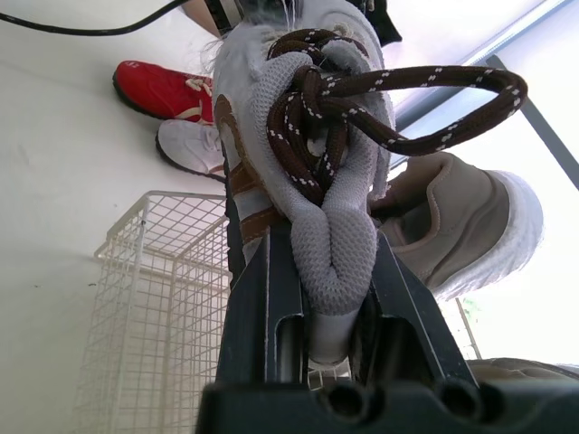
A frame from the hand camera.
Between point (478, 281) and the grey tongue at (331, 236), the nearer to the camera turns out to be the grey tongue at (331, 236).
From where the picture was taken, point (192, 278) is about 380mm away.
In camera coordinates, point (506, 177) has a depth of 257mm.
The camera sees point (36, 255) at a depth of 291mm.
Comparing point (318, 106) with point (116, 76), the object at greater depth is point (116, 76).
